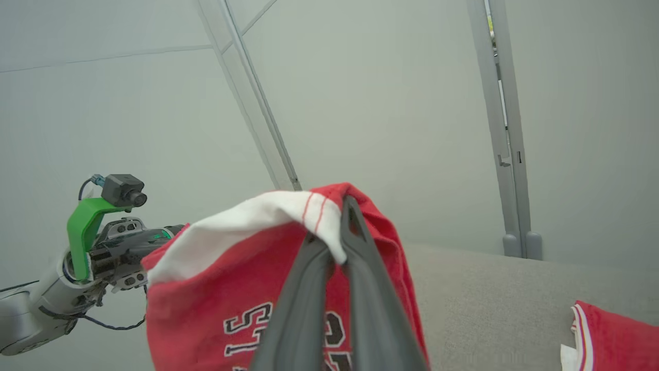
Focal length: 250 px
Operator: Estimate the camera's range to point (525,345).
Robot: 12.3 inches
Operator: What's the spatial distance between point (602,358) and point (519,291)?
Robot: 6.4 inches
Operator: Tell me the distance from the viewpoint to point (450,346).
Robot: 14.0 inches
Operator: what depth is point (438,339) at
Robot: 14.7 inches
Operator: Which of these is closer to the viewer: point (458,350) or point (602,358)?
Robot: Point (602,358)
